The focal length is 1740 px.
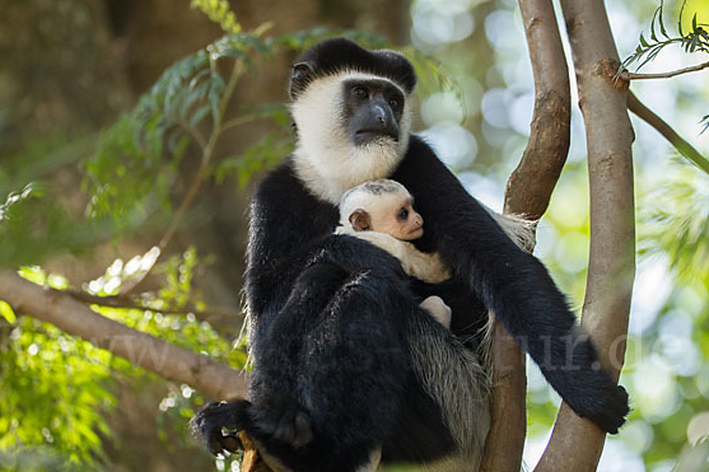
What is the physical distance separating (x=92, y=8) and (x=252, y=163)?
247 cm

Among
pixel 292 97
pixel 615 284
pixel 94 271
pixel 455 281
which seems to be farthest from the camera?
pixel 94 271

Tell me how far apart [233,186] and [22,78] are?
2425 mm

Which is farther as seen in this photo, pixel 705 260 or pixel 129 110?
pixel 129 110

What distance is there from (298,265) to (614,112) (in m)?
1.30

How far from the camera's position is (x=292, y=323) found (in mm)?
5264

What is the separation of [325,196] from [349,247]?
1.16m

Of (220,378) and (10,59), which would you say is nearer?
(220,378)

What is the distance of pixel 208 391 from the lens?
6.62m

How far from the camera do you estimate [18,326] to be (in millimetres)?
7647

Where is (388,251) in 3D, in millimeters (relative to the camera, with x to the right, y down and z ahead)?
(111, 50, 5649)

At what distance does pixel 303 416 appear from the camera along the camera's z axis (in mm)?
4907

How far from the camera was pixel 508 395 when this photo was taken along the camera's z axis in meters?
4.83

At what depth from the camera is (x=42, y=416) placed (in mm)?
7322

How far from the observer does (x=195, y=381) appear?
6577 millimetres

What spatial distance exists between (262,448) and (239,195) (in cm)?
665

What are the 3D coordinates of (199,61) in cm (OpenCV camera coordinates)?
(-70, -79, 789)

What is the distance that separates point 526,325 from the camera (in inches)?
192

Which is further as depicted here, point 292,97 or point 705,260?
point 292,97

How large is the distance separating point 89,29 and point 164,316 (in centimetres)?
321

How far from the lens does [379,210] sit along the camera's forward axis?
5.79 metres

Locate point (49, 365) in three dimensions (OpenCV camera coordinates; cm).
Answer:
(-133, 57, 758)

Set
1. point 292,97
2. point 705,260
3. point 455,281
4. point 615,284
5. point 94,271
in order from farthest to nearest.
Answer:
1. point 94,271
2. point 292,97
3. point 455,281
4. point 615,284
5. point 705,260
